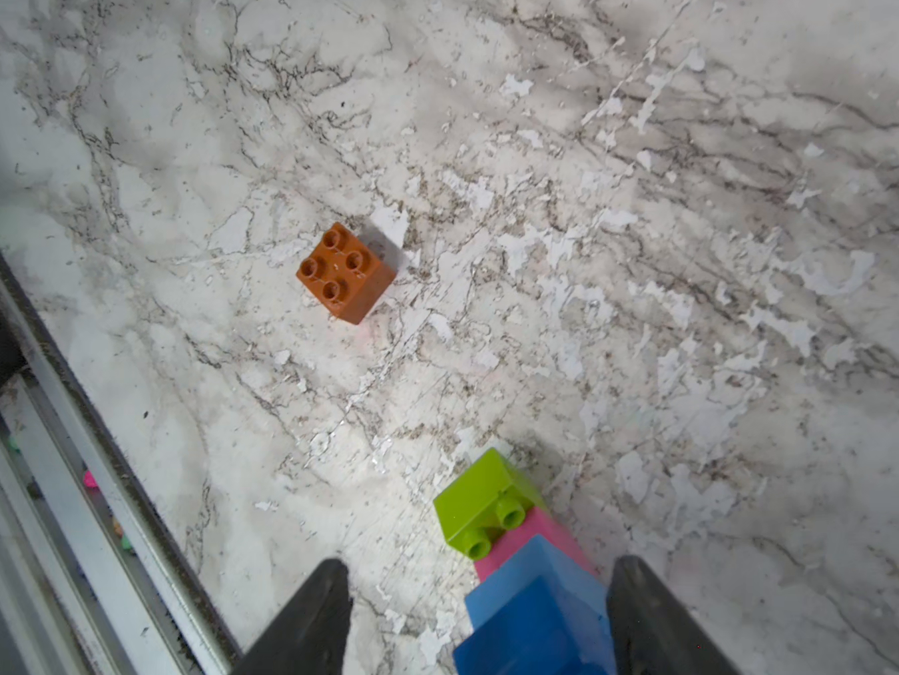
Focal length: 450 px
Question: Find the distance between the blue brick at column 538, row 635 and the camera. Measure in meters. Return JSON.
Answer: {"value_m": 0.110}

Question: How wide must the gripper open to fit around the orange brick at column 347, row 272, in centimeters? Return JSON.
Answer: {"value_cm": 3.7}

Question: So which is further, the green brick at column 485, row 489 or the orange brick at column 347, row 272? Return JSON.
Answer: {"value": "orange brick"}

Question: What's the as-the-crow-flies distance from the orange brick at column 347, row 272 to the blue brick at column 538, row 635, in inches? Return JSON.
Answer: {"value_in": 6.0}

